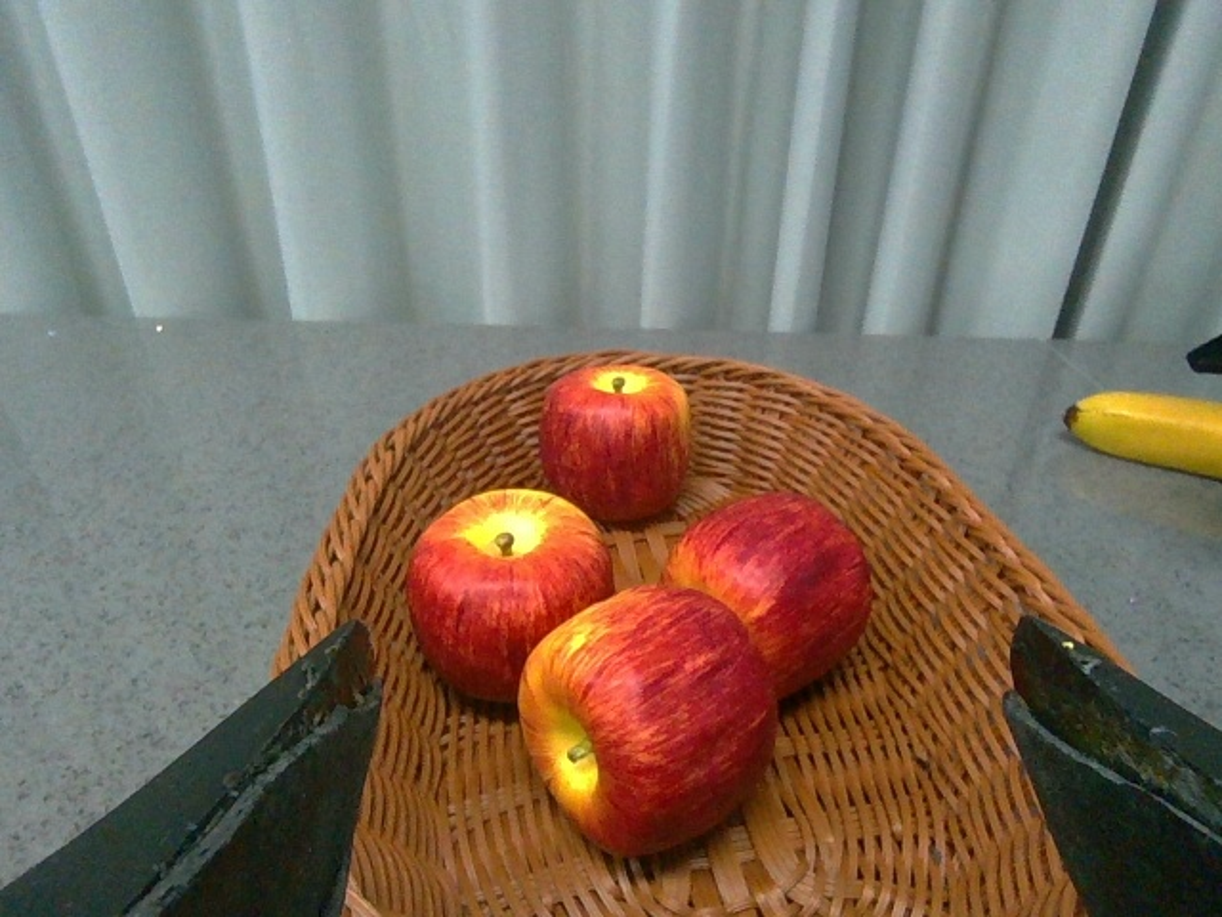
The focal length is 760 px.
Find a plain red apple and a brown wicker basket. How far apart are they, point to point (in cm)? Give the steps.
Plain red apple: at (646, 705), depth ≈ 19.2 cm
Brown wicker basket: at (892, 807), depth ≈ 23.5 cm
Difference across the image ≈ 9.1 cm
Depth difference = 23.5 - 19.2 = 4.3 cm
Straight-line distance = √(difference across the image² + depth difference²) = √(9.1² + 4.3²) = 10.1 cm
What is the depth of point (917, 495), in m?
0.307
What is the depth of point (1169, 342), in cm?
65.7
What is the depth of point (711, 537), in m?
0.259
